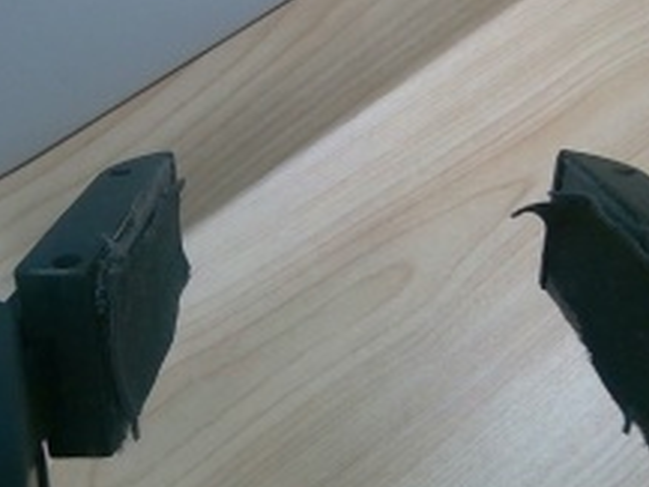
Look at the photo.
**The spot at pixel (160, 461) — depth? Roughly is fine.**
About 0.17 meters from the camera.

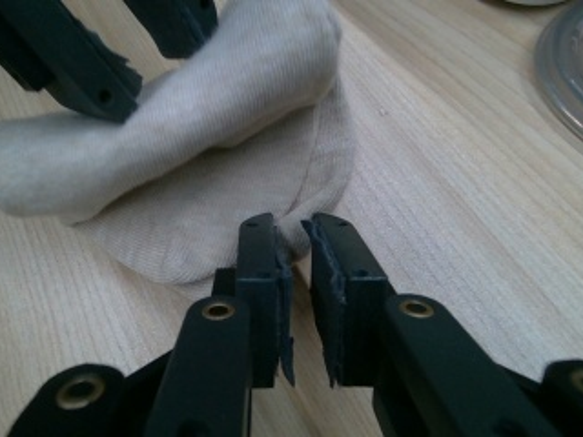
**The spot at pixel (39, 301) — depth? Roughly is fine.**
About 0.11 meters from the camera.

